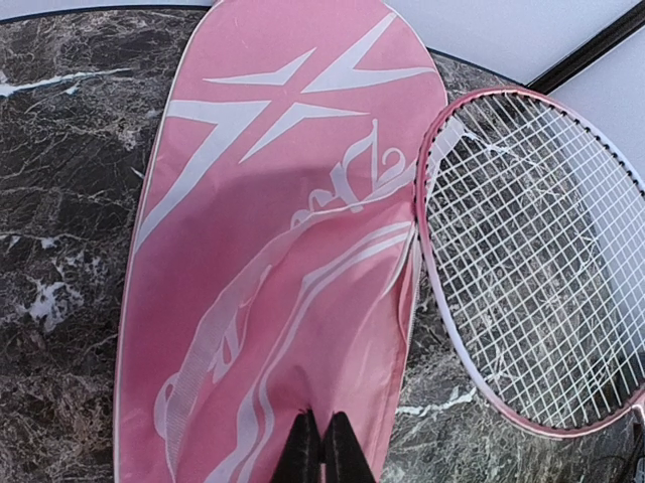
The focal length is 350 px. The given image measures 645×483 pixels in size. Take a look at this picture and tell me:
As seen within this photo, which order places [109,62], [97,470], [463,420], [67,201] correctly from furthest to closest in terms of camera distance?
1. [463,420]
2. [109,62]
3. [67,201]
4. [97,470]

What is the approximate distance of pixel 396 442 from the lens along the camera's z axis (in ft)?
0.662

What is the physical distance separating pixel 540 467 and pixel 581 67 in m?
0.671

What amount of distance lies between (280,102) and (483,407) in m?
0.290

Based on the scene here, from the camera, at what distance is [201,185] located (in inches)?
7.72

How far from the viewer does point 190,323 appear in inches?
6.58

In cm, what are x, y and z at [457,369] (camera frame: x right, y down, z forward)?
(11.1, 9.8, 24.0)

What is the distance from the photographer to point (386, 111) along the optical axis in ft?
0.906

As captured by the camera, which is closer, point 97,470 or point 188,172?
point 97,470

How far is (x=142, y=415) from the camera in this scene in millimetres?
146

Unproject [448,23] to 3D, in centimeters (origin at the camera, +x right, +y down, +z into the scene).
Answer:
(18.1, -29.4, 37.5)

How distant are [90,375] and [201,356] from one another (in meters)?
0.064

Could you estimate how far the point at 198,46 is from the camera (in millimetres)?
230

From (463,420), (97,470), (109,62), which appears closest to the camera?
(97,470)

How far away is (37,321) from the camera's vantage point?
0.141m

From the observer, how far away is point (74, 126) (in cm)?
17.9

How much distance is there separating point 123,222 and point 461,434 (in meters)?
0.279

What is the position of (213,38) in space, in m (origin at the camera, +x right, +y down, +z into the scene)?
(-0.081, -0.163, 0.236)

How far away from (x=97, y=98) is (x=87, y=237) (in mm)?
102

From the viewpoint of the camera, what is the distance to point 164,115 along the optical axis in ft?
0.673

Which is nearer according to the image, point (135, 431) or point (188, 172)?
point (135, 431)

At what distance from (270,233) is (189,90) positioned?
0.397ft
